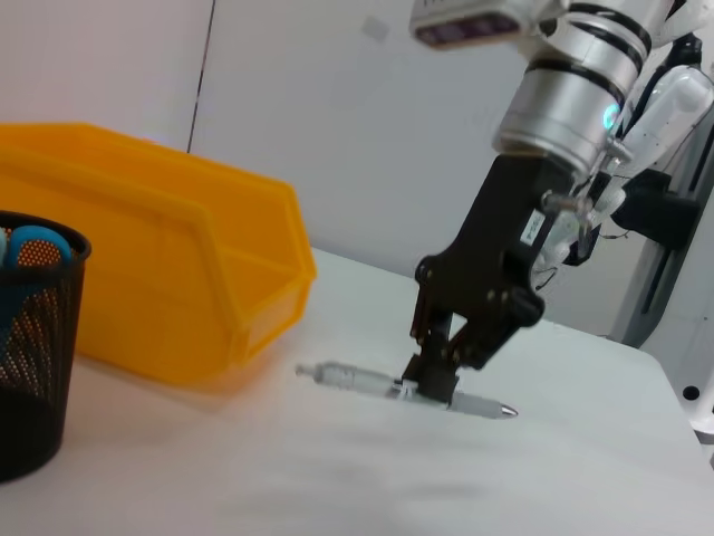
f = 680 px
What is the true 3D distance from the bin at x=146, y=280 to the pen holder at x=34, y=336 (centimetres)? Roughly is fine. approximately 11cm
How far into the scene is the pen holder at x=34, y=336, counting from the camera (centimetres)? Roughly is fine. approximately 29cm
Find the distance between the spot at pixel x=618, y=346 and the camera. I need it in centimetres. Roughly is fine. approximately 73cm
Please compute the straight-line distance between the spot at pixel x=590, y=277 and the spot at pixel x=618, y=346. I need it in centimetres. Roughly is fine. approximately 159cm
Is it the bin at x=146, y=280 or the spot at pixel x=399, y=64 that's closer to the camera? the bin at x=146, y=280
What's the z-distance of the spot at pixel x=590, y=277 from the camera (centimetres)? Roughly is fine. approximately 224cm
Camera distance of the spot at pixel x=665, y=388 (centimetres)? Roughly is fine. approximately 65cm
